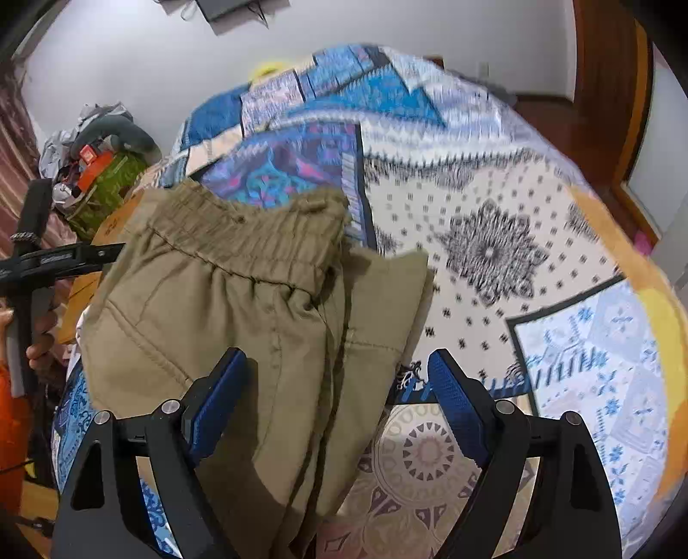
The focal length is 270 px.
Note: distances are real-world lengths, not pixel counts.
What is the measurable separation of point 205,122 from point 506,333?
2.681ft

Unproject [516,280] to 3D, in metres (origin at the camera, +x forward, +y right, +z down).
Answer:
(0.180, 0.147, -0.004)

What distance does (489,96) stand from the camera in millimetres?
323

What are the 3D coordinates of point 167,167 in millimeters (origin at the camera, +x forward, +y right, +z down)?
(574, -465, -325)

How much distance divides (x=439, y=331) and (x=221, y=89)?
164.2 centimetres

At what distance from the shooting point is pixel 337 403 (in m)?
0.111

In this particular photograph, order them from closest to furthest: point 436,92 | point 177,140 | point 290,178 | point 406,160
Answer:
point 290,178, point 406,160, point 436,92, point 177,140

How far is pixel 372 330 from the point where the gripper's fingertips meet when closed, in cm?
2.2

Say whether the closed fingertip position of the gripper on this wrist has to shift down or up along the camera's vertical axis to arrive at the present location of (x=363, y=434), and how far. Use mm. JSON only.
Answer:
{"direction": "down", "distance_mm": 27}

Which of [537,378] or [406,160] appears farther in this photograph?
[406,160]

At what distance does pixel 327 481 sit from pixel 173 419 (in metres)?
0.067

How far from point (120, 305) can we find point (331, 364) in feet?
0.458

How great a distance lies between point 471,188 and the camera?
24.4cm

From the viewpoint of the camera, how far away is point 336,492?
8.5 cm

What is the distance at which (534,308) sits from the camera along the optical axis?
163 millimetres

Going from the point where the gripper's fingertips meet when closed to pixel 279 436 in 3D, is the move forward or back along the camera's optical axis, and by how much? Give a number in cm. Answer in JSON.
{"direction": "back", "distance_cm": 3.5}

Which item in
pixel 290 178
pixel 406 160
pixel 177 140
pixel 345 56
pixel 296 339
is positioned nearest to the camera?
pixel 296 339

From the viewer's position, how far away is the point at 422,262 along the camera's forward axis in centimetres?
15.5

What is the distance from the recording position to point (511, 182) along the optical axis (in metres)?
0.216

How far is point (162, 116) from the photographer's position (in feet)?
3.694

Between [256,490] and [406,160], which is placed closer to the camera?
[256,490]

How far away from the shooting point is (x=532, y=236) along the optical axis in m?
0.187

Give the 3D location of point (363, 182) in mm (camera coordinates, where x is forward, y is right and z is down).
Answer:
(265, 29, -109)

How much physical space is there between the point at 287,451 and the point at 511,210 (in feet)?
0.844

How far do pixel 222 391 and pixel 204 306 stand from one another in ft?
0.211

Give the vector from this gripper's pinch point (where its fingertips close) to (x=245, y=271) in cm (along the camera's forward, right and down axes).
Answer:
(1.4, -5.2, -4.4)

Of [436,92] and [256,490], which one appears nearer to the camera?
[256,490]
